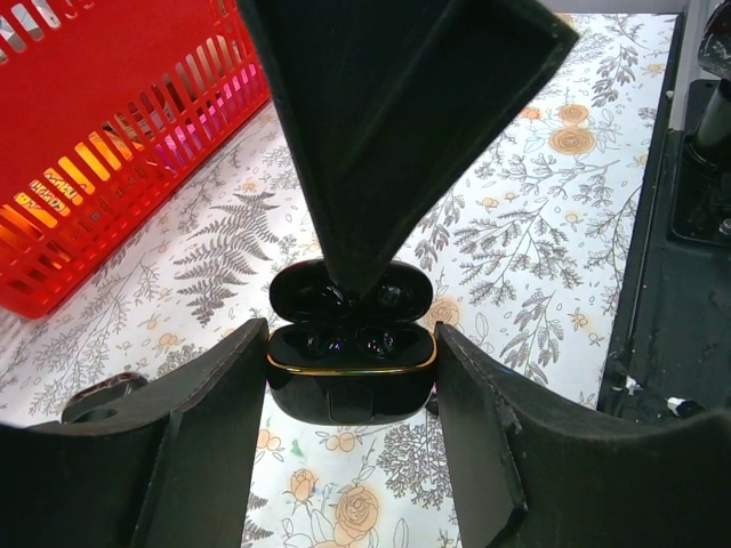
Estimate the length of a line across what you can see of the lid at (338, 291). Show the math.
True span ≈ 5.3 cm
Opposite edges: (270, 289), (432, 294)
Span in the image = sqrt((432 - 270)^2 + (294 - 289)^2) = 162 px
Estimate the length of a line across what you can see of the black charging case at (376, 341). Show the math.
True span ≈ 5.0 cm
Opposite edges: (270, 341), (434, 341)
Span in the image = 434 - 270 = 164 px
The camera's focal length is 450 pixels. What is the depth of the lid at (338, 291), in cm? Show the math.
Depth = focal length * true span / span in the image = 450 * 5.3 / 162 = 14.7 cm
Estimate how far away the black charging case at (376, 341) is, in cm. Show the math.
Depth = focal length * true span / span in the image = 450 * 5.0 / 164 = 13.7 cm
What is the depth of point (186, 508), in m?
0.08
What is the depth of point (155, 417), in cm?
7.1
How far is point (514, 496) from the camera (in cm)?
7.3
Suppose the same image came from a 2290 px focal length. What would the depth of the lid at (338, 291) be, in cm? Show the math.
Depth = focal length * true span / span in the image = 2290 * 5.3 / 162 = 74.9 cm
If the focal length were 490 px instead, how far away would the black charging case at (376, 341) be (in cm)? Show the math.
Depth = focal length * true span / span in the image = 490 * 5.0 / 164 = 14.9 cm
